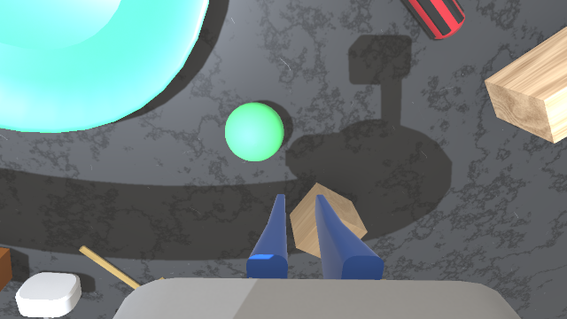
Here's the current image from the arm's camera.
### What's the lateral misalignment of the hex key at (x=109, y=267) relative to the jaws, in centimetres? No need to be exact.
Left 18 centimetres.

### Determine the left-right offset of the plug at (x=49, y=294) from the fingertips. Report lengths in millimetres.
Left 221 millimetres.

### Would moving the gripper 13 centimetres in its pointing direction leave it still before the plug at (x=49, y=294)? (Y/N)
N.

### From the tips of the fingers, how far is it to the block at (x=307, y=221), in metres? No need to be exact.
About 0.11 metres.

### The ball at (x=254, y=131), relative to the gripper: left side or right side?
Left.

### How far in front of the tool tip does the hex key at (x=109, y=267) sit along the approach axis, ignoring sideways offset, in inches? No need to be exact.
About 4 inches.

